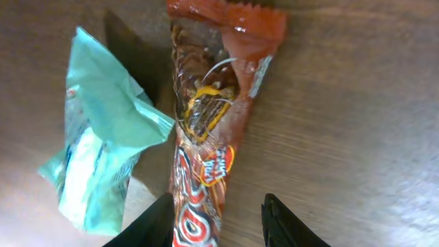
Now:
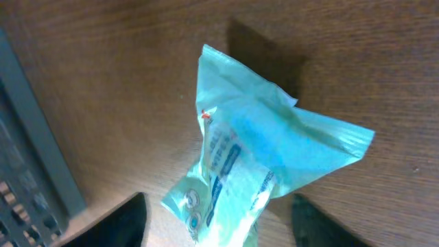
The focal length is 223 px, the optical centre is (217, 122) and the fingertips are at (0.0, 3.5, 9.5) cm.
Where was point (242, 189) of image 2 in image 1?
[85, 156]
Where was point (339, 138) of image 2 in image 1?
[159, 125]
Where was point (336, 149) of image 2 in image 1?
[156, 133]
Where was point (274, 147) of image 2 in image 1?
[113, 125]
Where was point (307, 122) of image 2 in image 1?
[140, 108]
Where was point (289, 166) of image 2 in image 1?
[119, 140]
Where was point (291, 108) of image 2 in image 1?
[133, 96]
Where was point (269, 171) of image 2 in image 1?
[102, 143]
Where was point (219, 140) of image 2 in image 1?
[75, 115]
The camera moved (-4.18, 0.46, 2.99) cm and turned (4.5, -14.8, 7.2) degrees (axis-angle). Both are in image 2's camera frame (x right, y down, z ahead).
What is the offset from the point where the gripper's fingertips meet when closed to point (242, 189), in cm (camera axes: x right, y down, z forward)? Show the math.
Match in image 1: (85, 156)
Lens distortion: small
Corrected for the turn = (85, 156) rotated by (-4.5, 14.8, -7.2) degrees = (158, 181)
Shift in x = 158 - 242 = -84 px
Pixels from centre = 158 - 217 = -59 px
Depth = (focal length · move right - pixels from centre · move ahead) / shift = (223 · (-4.18) - (-59) · 2.99) / (-84) = (-932.14 - (-176.41)) / (-84) = -755.73 / (-84) = 9.0 cm
Right of the camera = (x - centre x) · depth / focal length = (242 - 217) · 9.0 / 223 = 1.0 cm
Down from the camera = (y - centre y) · depth / focal length = (189 - 122) · 9.0 / 223 = 2.7 cm
From the fingertips = (right, down, depth) - fingertips = (1.0, 2.7, 9.0) - (0.0, 3.5, 9.5) = (1.0, -0.8, -0.5) cm
Between the fingers? yes
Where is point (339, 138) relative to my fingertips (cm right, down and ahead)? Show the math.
Match in image 1: (159, 125)
Lens distortion: small
Corrected for the turn = (159, 125) rotated by (-4.5, 14.8, -7.2) degrees = (219, 146)
Shift in x = 219 - 339 = -120 px
Pixels from centre = 219 - 217 = 2 px
Depth = (focal length · move right - pixels from centre · move ahead) / shift = (223 · (-4.18) - 2 · 2.99) / (-120) = (-932.14 - 5.98) / (-120) = -938.12 / (-120) = 7.8 cm
Right of the camera = (x - centre x) · depth / focal length = (339 - 217) · 7.8 / 223 = 4.3 cm
Down from the camera = (y - centre y) · depth / focal length = (138 - 122) · 7.8 / 223 = 0.6 cm
From the fingertips = (right, down, depth) - fingertips = (4.3, 0.6, 7.8) - (0.0, 3.5, 9.5) = (4.3, -2.9, -1.7) cm
Between the fingers? no
